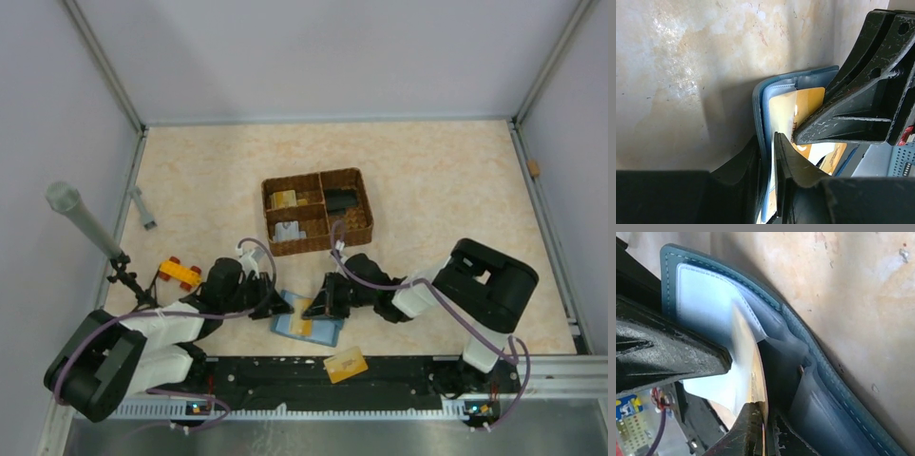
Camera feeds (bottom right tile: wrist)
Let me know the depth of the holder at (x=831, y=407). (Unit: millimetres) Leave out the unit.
104

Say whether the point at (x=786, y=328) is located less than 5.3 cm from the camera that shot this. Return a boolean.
False

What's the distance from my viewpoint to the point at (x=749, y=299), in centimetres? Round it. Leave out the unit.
13

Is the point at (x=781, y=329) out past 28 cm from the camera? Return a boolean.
False

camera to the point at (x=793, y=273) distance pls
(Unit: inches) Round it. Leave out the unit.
4

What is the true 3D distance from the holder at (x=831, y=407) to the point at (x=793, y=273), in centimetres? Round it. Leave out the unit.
5

